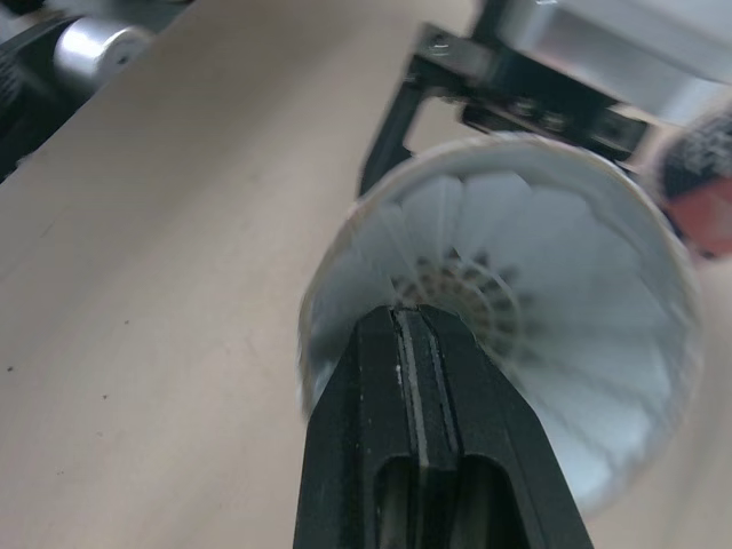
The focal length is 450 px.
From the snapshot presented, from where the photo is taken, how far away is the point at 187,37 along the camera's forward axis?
0.219 meters

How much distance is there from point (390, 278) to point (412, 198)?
2.3 centimetres

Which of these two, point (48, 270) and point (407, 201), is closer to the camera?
point (407, 201)

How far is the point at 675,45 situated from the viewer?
0.229ft

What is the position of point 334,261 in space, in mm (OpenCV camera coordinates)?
(-7, -3, 89)

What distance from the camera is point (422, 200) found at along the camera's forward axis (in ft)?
0.289

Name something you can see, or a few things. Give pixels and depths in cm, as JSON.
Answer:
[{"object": "white shuttlecock", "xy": [515, 276], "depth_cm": 10.6}]

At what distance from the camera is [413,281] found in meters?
0.107

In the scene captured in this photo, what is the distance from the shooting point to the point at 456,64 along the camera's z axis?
121 millimetres

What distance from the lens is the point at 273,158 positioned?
0.681ft

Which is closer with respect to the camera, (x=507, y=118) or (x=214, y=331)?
(x=507, y=118)

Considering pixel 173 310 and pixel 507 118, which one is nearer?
pixel 507 118

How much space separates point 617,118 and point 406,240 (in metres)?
0.071

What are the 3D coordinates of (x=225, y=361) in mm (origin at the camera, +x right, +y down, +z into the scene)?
(-58, 34, 181)

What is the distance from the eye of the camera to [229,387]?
0.585 ft

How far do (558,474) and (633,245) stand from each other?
0.055 m

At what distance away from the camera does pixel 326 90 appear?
0.733 feet

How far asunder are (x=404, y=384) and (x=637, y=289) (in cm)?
6.0
